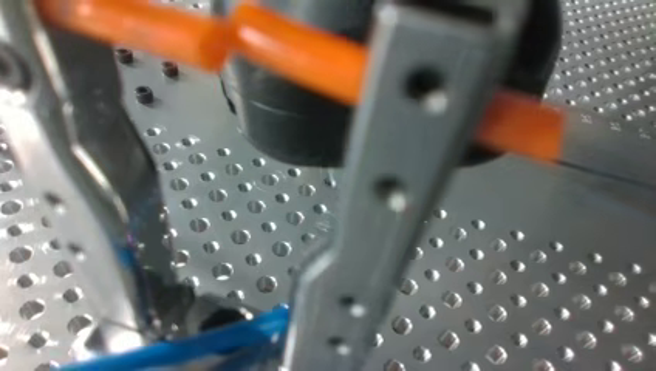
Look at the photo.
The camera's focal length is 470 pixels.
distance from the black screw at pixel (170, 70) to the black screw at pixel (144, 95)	0.030 meters
